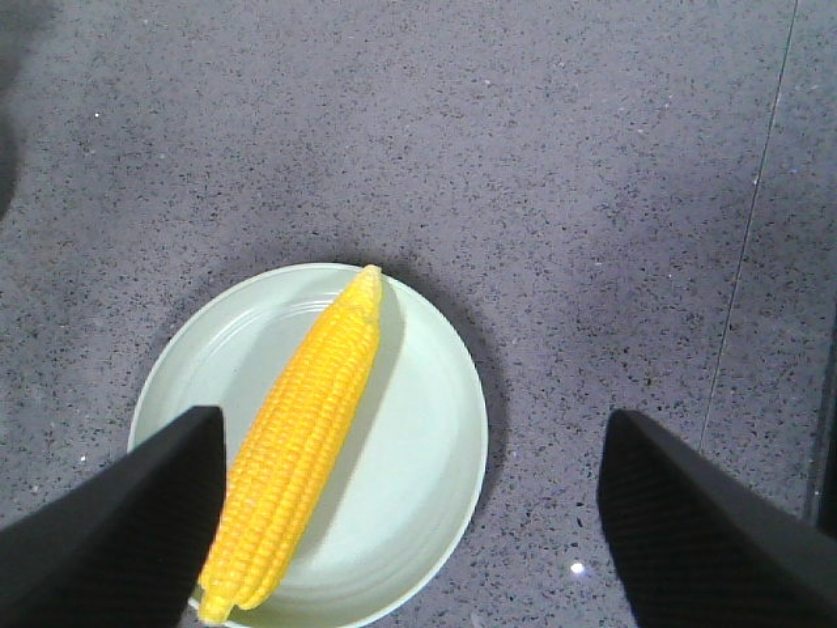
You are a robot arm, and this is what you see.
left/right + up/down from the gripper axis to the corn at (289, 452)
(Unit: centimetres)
left: 6.1 centimetres; down: 11.6 centimetres
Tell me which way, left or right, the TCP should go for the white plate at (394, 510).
left
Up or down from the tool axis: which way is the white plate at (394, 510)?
down
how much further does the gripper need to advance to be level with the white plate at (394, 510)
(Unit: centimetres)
~17.9 centimetres
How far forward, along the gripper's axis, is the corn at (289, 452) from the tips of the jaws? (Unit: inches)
~6.7 inches
